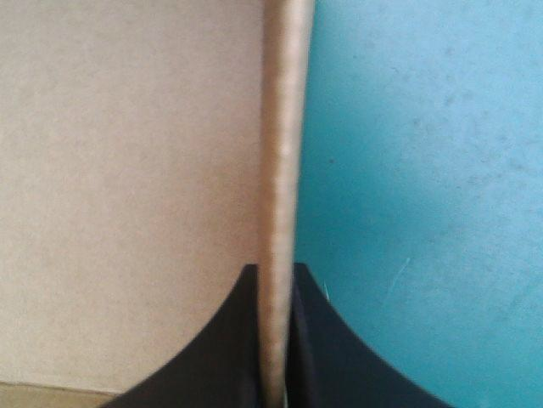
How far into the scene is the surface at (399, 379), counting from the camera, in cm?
Its depth is about 6.8 cm.
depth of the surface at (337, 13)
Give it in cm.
About 15.5 cm from the camera.
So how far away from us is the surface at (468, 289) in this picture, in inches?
About 6.5 in.
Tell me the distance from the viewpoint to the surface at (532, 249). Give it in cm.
The camera is 15.8 cm from the surface at (532, 249).
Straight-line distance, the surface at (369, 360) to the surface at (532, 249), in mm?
Close to 116 mm.
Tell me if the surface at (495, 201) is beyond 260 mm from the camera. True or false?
false
